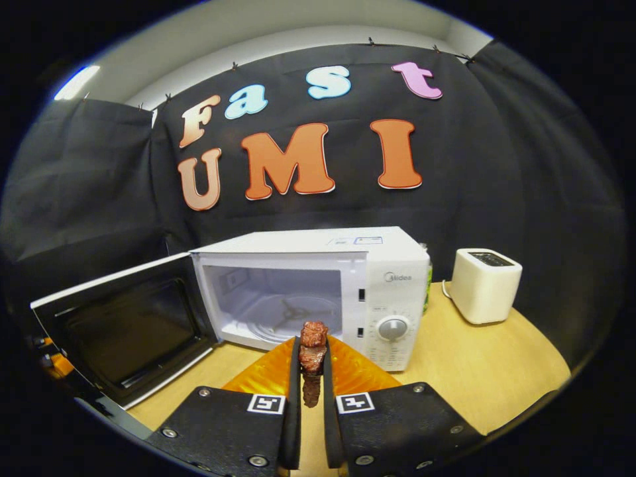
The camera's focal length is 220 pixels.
* **true distance the spot at pixel column 146, row 209 to the spot at pixel column 450, row 148 (centimetres):** 138.6
* **camera range to the spot at pixel column 372, row 354 (centimetres):** 28.5
* **further back: the spot at pixel column 366, row 347 or the spot at pixel column 446, row 215:** spot at pixel column 446, row 215
* **lens-to-spot at pixel column 450, row 148 distance (centimetres):** 65.4
* **measured distance the spot at pixel column 446, row 215 to the spot at pixel column 366, row 347 (centimetres):** 66.3
* **the spot at pixel column 181, row 142 / the spot at pixel column 225, row 363 distance (centimetres):** 104.6
